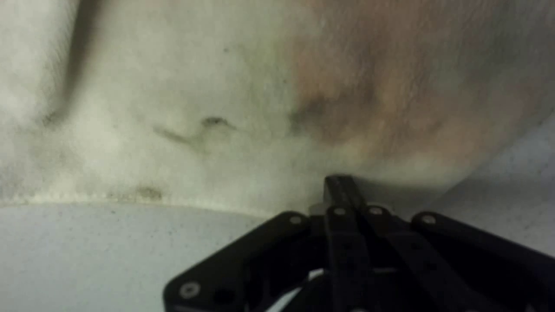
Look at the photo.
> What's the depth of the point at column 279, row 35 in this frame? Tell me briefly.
Approximately 0.135 m.
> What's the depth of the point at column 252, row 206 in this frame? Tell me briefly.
Approximately 0.190 m.
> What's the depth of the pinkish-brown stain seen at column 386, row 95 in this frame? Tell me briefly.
Approximately 0.143 m.
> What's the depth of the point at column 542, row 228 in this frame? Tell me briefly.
Approximately 0.169 m.
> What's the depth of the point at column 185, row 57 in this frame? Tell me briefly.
Approximately 0.147 m.
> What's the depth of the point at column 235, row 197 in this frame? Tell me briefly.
Approximately 0.187 m.
